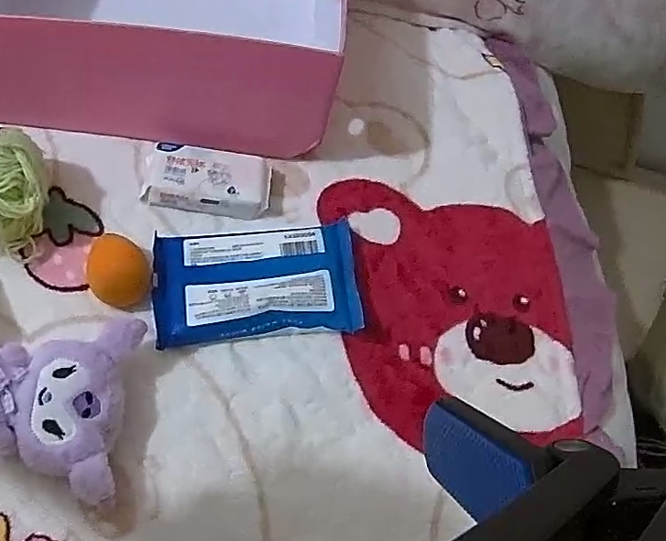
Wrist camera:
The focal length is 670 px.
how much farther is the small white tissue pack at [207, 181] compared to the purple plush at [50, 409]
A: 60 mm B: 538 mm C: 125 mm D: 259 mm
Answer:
C
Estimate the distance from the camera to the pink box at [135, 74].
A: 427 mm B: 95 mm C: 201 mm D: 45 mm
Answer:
A
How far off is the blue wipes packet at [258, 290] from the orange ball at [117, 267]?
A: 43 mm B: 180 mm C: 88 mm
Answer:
C
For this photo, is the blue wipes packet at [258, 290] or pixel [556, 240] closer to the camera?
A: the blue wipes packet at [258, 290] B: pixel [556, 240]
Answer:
A
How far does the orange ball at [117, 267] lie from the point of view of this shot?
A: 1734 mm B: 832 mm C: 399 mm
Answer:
C
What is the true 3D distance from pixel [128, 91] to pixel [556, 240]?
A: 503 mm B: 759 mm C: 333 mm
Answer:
C
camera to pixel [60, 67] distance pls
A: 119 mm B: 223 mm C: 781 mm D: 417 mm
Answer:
D
